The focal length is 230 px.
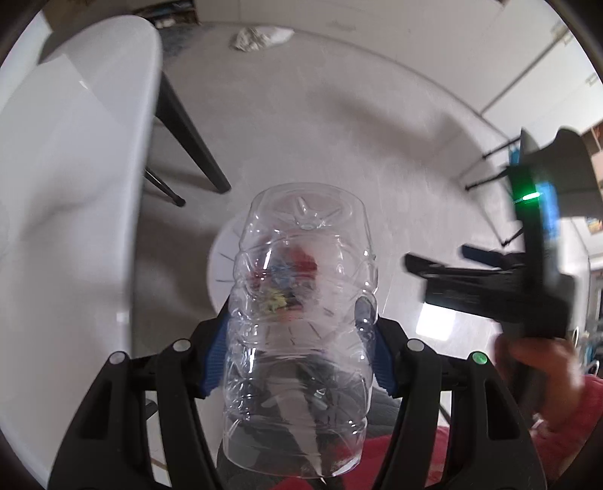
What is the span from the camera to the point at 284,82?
1031mm

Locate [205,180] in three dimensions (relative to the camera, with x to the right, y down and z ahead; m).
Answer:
(-0.389, -0.274, 0.899)

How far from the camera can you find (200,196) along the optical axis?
0.89m

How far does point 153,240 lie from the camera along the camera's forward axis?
0.84 meters

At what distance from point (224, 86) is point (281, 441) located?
137.9 centimetres

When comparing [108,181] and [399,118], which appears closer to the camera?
[108,181]

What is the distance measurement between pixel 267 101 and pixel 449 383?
1.23m

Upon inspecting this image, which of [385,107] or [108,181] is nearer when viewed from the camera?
[108,181]

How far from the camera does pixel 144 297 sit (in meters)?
0.80

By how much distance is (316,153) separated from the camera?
38.02 inches

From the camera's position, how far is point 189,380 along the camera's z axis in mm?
63

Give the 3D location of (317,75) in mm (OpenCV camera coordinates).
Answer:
(117, -971, 1063)

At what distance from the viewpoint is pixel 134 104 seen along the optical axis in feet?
0.45

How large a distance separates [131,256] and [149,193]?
957 millimetres

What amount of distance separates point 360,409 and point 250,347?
5.5cm

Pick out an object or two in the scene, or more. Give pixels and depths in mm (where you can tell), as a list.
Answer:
- white table (75, 188)
- white trash bin (218, 264): 351 mm

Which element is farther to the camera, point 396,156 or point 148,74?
point 396,156

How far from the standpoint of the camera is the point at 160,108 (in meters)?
0.34
